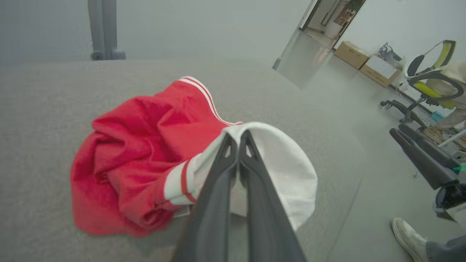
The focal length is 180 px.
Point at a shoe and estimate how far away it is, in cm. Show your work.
Location: (411, 241)
Edge pixels: (402, 247), (418, 234)
Size in pixels = √((418 - 402)² + (247 - 234)²) = 21 px
Actual size ≈ 8.2 cm
Distance from the camera = focal length × actual size / size in pixels = 180 × 8.2 / 21 = 70.3 cm
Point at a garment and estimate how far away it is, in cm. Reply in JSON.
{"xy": [146, 154], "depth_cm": 17.5}
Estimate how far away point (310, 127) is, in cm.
39.9
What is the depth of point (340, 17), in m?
3.234
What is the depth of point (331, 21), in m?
3.354
